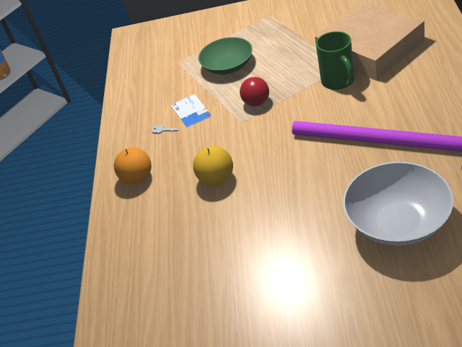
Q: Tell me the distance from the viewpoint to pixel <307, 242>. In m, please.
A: about 1.07 m
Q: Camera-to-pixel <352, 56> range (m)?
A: about 1.32 m
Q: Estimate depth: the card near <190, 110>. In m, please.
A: about 1.36 m
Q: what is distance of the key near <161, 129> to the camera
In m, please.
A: about 1.34 m
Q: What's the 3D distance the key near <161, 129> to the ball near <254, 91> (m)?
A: about 0.20 m
